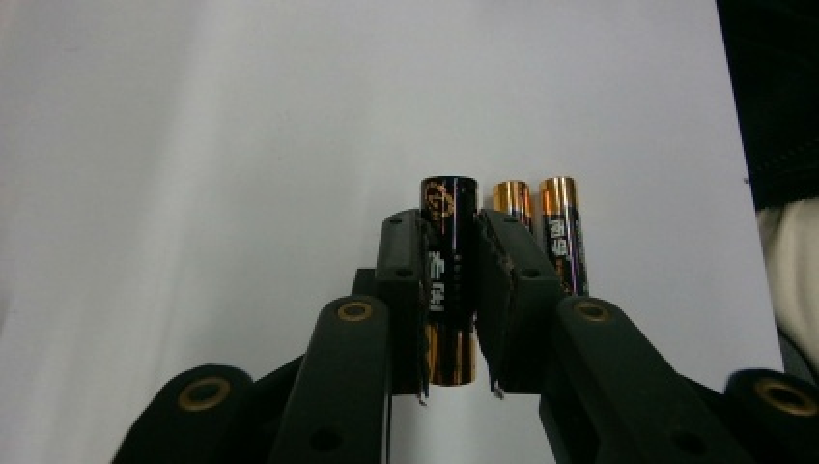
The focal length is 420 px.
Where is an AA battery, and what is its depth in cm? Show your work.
Position in the image: (447, 190)
Endpoints: (450, 176), (450, 383)
Size in pixels = 383 − 176 = 207 px
Physical size ≈ 4.7 cm
Distance = focal length × physical size ÷ size in pixels = 420 × 4.7 ÷ 207 = 9.5 cm
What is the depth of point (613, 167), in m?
0.177
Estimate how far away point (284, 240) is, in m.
0.167
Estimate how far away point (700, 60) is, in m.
0.192
